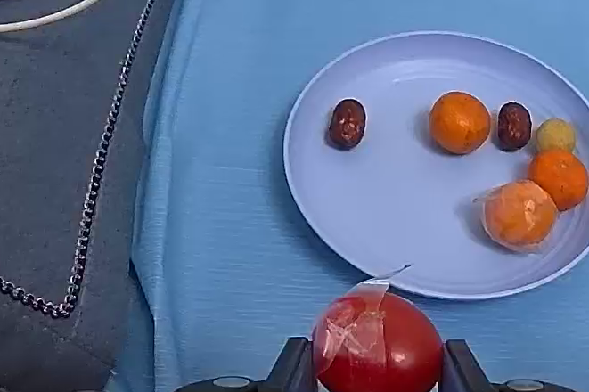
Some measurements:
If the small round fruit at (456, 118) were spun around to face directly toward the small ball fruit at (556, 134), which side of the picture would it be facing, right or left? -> Right.
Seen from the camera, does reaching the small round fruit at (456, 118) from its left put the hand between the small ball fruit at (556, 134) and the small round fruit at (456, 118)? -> No.
